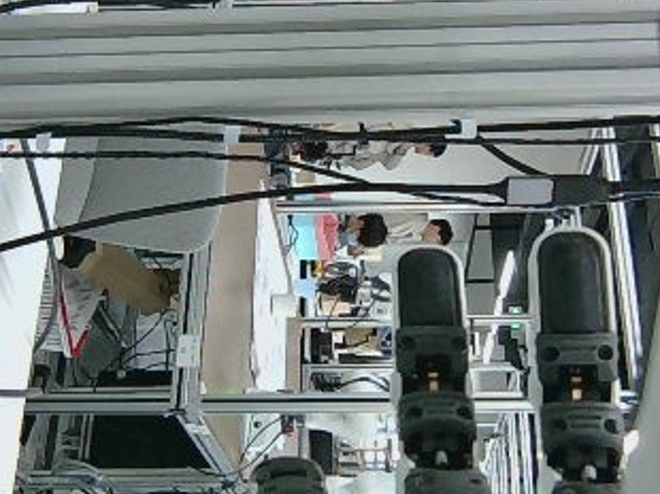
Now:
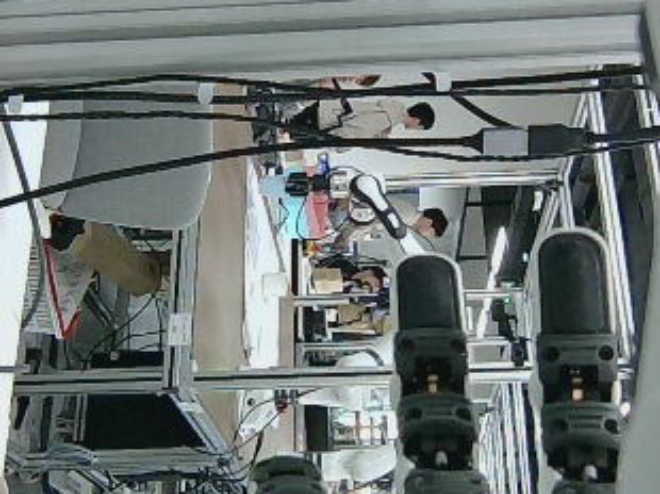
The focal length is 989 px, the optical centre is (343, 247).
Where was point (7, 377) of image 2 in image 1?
[18, 402]
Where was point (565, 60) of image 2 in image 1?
[582, 110]
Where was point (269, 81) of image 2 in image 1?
[290, 125]
